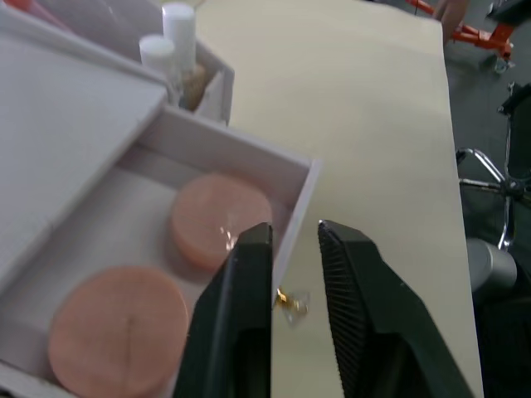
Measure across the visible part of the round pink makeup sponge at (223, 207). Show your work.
Actual span ≈ 5.0 cm
Endpoints: (178, 247), (249, 185)
Apparent span = √((249 − 178)² + (247 − 185)²) = 94 px
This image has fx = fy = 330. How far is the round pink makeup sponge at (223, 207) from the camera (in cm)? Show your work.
Depth = focal length × actual span ÷ apparent span = 330 × 5.0 ÷ 94 = 17.6 cm
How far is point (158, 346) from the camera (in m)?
0.13
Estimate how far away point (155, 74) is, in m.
0.17
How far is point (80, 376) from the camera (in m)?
0.12
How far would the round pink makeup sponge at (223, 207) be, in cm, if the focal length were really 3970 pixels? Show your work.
Depth = focal length × actual span ÷ apparent span = 3970 × 5.0 ÷ 94 = 211.2 cm
